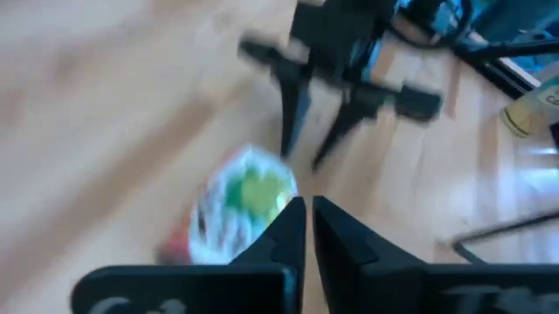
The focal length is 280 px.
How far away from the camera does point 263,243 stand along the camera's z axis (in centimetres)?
6.8

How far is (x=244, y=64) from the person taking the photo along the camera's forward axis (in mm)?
324

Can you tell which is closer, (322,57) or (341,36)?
(341,36)

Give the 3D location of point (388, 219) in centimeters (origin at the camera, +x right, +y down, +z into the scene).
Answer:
(10.9, 6.2, 29.0)

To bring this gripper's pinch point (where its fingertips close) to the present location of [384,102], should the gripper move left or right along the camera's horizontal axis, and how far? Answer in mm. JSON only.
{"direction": "right", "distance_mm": 72}

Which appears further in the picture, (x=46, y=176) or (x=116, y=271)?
(x=46, y=176)

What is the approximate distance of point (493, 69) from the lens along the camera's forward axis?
1.858 feet

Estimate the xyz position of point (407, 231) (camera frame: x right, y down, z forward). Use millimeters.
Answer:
(130, 75, 292)

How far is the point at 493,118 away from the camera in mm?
500

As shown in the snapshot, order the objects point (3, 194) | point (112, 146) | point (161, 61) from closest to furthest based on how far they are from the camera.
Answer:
1. point (3, 194)
2. point (112, 146)
3. point (161, 61)

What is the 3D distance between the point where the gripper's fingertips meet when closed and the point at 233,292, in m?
0.075

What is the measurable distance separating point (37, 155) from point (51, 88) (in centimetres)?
6.2

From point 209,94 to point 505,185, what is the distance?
0.430 meters

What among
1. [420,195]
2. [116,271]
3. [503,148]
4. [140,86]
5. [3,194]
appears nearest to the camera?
[116,271]

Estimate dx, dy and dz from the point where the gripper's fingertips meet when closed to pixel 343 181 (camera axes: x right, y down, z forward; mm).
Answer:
(53, 4, 184)

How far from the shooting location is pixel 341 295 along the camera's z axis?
71mm

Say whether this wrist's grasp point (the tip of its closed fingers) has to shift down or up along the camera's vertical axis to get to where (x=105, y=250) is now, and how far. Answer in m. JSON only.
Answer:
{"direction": "down", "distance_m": 0.041}

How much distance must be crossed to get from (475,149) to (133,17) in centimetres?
48.6

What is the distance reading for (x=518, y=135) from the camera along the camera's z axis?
50.2 centimetres

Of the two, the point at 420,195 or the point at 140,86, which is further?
the point at 420,195

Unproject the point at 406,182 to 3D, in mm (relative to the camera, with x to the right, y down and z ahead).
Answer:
(145, 27, 329)

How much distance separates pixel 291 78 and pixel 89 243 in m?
0.195

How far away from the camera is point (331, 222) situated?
0.081 m

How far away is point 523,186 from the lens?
0.425 metres

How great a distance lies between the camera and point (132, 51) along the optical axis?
0.893 ft

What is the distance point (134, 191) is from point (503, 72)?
2.307 ft

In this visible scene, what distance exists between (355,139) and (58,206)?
0.282 meters
